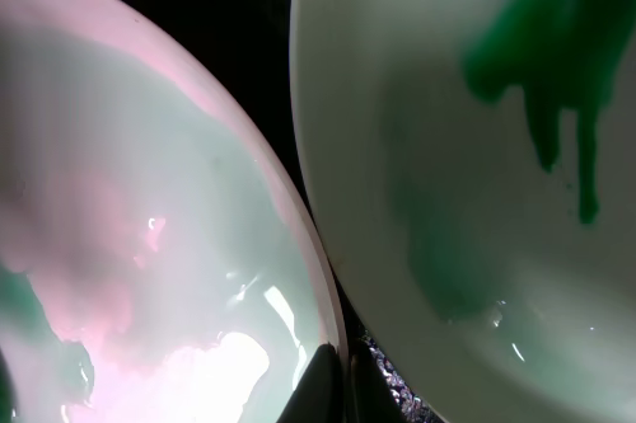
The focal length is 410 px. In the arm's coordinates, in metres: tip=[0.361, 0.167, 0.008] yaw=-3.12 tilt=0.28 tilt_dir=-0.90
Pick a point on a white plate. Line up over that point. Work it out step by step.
White plate: pixel (551, 313)
Where the gripper would land: (341, 355)
Offset right in the image ≈ 0.048 m
Offset up in the image ≈ 0.015 m
Image right, in the arm's axes = (cos(yaw), sin(yaw)) = (cos(-3.12), sin(-3.12)) = (-1.000, -0.022)
Image up, in the arm's axes = (-sin(yaw), cos(yaw)) = (0.022, -1.000)
Move = offset right · image right + offset up · image up = 0.048 · (-1.000, -0.022) + 0.015 · (0.022, -1.000) = (-0.048, -0.016) m
New position = tip + move = (0.361, 0.167) + (-0.048, -0.016) = (0.313, 0.151) m
Length of the move = √((-0.048)² + (-0.016)²) = 0.051 m
Lined up to begin with (within 0.02 m)? 0.051 ≥ 0.02, so no
